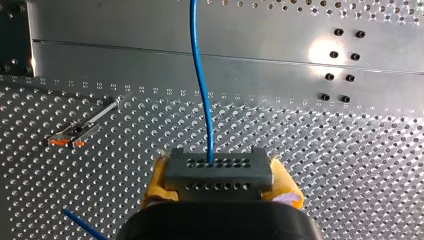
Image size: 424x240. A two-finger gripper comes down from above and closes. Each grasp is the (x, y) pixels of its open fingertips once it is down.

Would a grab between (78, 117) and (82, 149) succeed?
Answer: Yes

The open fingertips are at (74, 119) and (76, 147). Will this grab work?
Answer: Yes

